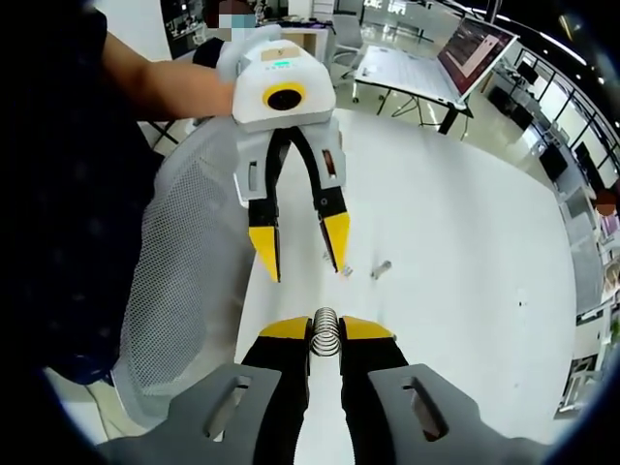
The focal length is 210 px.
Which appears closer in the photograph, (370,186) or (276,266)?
(276,266)

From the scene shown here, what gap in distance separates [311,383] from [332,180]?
0.889ft

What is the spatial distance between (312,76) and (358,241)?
0.27 m

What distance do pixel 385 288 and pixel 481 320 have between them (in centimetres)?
22.8

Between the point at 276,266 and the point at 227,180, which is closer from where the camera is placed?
the point at 276,266

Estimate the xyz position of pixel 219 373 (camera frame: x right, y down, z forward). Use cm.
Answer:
(-3.4, 4.9, 5.1)

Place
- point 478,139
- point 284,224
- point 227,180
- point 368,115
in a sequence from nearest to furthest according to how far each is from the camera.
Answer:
1. point 227,180
2. point 284,224
3. point 368,115
4. point 478,139

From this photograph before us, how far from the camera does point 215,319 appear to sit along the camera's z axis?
257 millimetres

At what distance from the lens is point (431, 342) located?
262 mm

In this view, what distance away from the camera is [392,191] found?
385mm

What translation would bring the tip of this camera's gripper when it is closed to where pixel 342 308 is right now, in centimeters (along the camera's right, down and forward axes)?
(3.2, 5.6, 16.2)

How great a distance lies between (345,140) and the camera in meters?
0.44

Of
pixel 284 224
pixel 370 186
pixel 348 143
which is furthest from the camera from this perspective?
pixel 348 143

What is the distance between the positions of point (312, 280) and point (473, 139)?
2.73m

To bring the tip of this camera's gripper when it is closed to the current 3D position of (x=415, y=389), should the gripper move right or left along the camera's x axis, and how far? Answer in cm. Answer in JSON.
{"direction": "right", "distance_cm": 2.7}

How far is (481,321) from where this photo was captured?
0.892 ft

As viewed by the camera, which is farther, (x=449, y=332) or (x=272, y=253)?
(x=449, y=332)

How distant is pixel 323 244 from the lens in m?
0.33

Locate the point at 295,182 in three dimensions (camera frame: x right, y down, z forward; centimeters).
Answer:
(-4.2, -8.9, 38.2)

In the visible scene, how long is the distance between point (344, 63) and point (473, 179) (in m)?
1.89

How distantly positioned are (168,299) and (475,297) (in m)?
0.50

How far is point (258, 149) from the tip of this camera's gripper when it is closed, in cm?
14.0

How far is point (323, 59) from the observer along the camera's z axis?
157.6cm

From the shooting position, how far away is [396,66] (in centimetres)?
39.2

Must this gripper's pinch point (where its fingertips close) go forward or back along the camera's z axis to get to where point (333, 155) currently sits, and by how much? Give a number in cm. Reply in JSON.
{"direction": "forward", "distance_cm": 3.7}

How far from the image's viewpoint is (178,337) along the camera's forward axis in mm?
193

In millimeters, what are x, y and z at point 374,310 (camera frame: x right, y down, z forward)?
(85, 123, 287)
